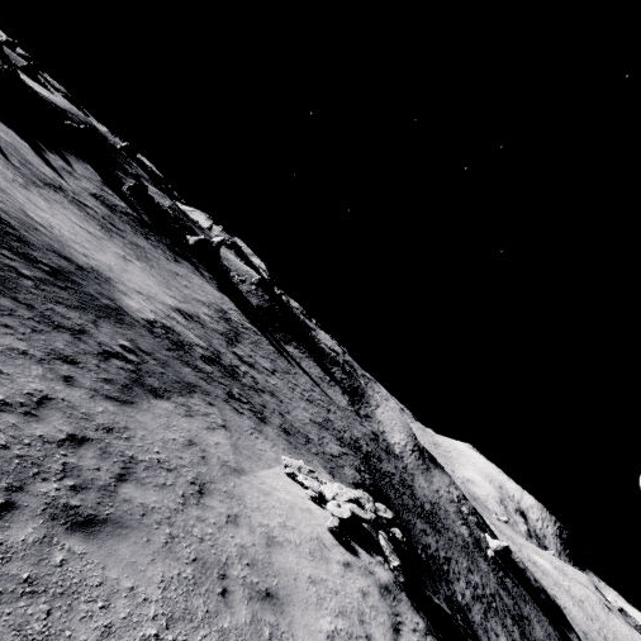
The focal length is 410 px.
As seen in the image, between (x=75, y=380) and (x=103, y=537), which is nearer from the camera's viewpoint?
(x=103, y=537)

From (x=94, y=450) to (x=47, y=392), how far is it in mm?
1634

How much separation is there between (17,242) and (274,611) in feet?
41.2

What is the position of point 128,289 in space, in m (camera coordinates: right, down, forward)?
(-9.57, -1.56, 20.12)

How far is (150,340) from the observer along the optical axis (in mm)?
15797

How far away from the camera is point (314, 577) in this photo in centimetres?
1043

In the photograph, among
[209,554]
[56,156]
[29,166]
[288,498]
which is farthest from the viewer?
[56,156]

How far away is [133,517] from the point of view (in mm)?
7654

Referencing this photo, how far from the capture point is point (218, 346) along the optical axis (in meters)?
27.9

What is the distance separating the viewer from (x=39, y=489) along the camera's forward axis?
656cm

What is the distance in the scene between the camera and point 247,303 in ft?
195

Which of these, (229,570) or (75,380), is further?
(75,380)

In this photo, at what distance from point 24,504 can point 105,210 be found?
3816 cm

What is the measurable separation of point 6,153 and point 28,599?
31024 millimetres

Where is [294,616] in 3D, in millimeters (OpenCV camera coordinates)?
(-542, 6139, 8729)

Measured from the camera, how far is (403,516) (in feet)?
126

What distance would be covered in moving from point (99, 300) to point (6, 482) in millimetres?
9429

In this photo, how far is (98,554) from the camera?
6.46m

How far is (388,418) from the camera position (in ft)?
230

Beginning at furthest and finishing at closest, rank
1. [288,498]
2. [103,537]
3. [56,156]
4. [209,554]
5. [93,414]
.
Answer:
[56,156]
[288,498]
[93,414]
[209,554]
[103,537]

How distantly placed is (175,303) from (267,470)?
675 inches

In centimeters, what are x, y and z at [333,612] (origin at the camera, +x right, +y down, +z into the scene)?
(31, 674, 971)
